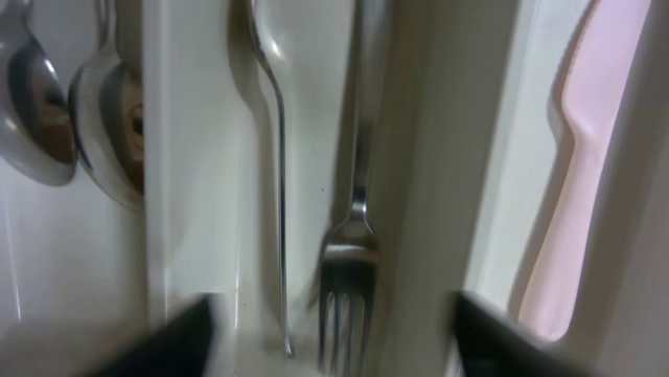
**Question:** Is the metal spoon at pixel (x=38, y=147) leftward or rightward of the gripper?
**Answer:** Left, as far as I can tell.

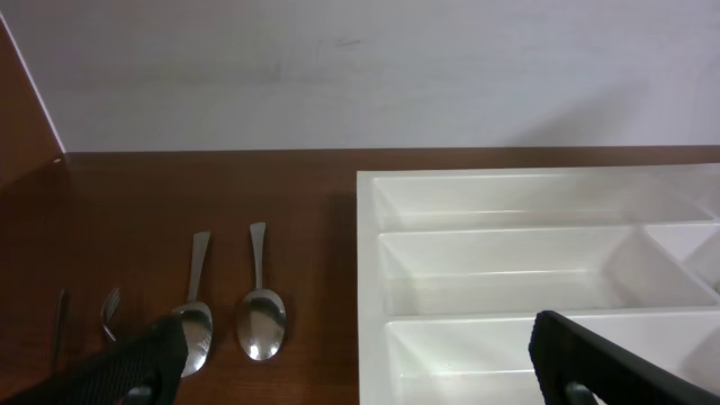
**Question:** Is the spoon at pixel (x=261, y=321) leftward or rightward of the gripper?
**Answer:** Left, as far as I can tell.

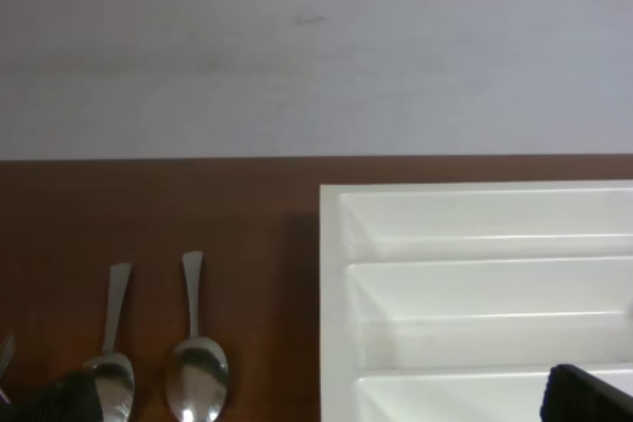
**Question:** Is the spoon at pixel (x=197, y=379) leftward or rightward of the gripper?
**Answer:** Left, as far as I can tell.

